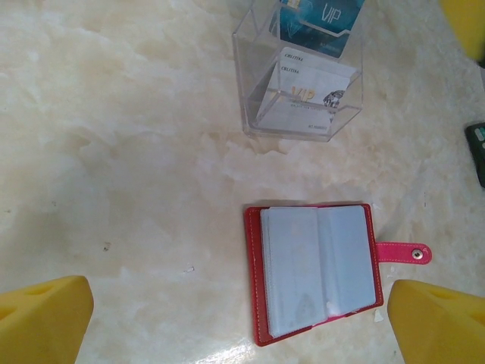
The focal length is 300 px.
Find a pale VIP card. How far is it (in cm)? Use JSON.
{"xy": [315, 80], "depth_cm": 25.4}
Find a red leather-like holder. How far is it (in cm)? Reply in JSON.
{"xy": [384, 252], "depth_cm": 31.4}
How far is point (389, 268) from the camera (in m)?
0.328
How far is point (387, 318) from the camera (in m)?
0.311
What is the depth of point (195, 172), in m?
0.221
